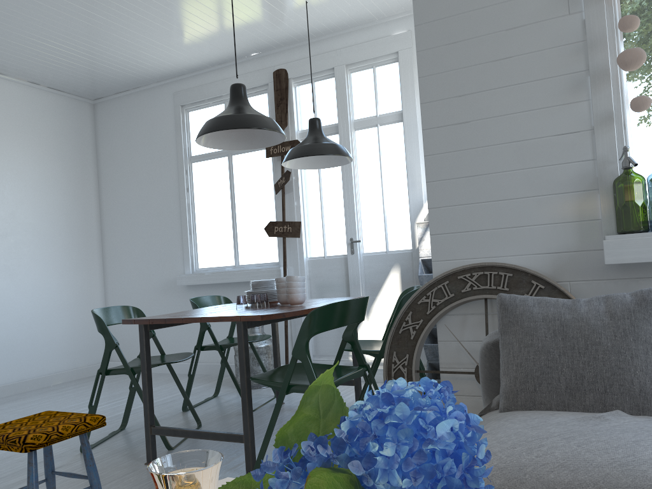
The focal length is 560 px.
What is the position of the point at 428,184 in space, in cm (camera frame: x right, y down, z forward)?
(57, -39, 316)

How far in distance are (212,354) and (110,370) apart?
288cm

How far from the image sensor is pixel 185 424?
453 centimetres

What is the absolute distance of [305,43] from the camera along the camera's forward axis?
243 inches

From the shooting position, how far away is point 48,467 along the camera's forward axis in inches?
107

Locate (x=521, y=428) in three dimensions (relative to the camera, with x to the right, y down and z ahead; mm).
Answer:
(700, 620, 2017)

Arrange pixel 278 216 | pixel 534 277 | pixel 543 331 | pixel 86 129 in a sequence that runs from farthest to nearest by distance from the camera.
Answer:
pixel 86 129
pixel 278 216
pixel 534 277
pixel 543 331

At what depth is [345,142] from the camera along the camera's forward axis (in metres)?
5.96

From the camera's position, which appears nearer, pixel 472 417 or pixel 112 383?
pixel 472 417

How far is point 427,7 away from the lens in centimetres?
315

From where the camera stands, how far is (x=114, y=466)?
3.60 metres

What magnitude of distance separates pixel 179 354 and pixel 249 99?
3.44 m

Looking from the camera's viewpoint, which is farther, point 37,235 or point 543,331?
point 37,235

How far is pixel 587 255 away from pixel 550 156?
53cm

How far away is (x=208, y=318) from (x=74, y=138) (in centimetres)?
517

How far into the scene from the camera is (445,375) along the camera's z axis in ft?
10.2

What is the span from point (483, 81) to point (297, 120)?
11.6 feet

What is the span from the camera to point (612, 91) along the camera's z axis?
275cm

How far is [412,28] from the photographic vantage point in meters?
5.63

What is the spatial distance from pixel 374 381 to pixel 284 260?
2.89 metres

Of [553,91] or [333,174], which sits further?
[333,174]

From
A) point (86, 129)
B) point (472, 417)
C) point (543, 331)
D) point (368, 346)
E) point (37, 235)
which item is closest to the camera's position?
point (472, 417)

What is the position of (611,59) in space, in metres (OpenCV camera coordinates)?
(1.39, -0.95, 2.76)
